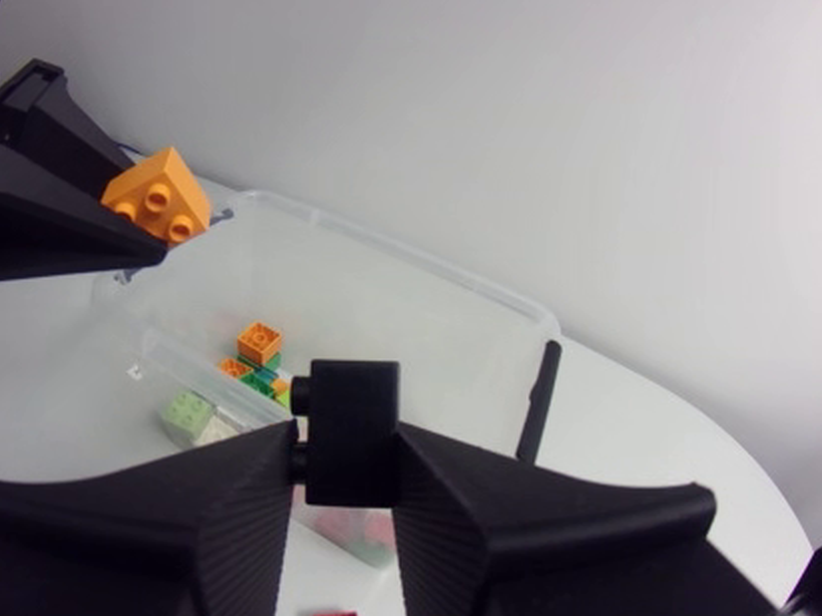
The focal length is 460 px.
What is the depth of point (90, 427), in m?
0.372
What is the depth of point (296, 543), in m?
0.329
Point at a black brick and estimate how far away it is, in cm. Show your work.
Pixel: (350, 425)
Edges: (347, 361), (347, 505)
Size in the image = 505 − 361 = 144 px
Physical size ≈ 3.3 cm
Distance = focal length × physical size ÷ size in the image = 460 × 3.3 ÷ 144 = 10.5 cm
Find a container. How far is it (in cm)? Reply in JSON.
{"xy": [413, 294], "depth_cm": 35.6}
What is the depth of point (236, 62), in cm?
62.5
